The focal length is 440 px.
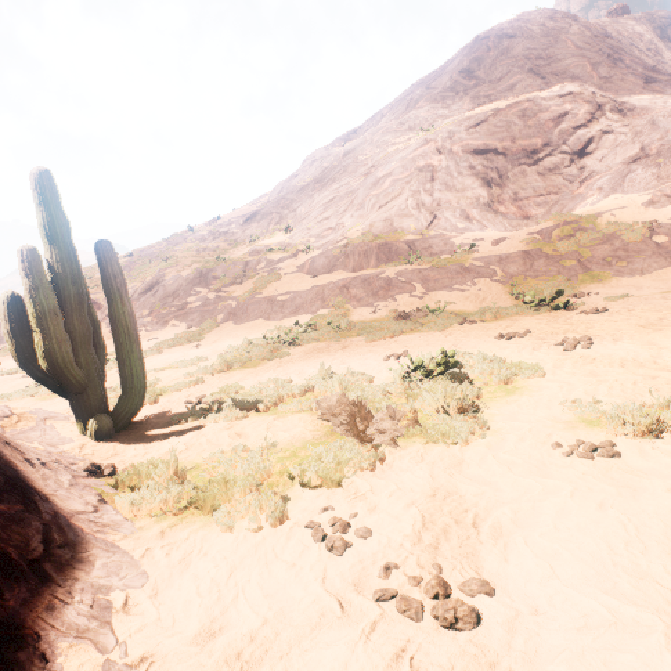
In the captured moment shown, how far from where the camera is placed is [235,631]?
2.57 metres

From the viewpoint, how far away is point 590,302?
40.3 feet

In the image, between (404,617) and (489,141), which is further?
(489,141)

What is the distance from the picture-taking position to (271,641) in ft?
8.05

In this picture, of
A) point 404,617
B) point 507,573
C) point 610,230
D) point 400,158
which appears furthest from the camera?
point 400,158

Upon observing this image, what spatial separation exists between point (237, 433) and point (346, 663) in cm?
398

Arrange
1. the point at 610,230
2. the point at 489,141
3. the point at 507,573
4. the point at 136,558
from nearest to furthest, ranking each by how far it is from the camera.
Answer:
the point at 507,573, the point at 136,558, the point at 610,230, the point at 489,141

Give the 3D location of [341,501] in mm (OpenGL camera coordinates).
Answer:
(50, -1404, -3740)

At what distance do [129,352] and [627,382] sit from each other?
23.4 ft

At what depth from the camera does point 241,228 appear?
127ft

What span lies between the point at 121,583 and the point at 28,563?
58 centimetres

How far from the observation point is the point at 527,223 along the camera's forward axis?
22079 millimetres

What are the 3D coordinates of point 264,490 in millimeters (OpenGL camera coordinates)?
(-640, -1415, -4056)

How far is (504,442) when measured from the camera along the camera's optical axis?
4.59 m

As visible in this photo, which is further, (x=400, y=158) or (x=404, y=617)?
(x=400, y=158)

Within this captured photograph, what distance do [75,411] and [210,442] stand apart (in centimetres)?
253

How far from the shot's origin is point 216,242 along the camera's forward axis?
122 ft

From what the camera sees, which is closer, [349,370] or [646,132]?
[349,370]

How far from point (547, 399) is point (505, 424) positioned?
37.4 inches

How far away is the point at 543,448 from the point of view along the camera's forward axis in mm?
4268

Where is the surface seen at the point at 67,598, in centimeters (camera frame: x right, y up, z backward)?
(-162, -159, -271)

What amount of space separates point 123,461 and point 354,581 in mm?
4069

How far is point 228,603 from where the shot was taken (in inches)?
110
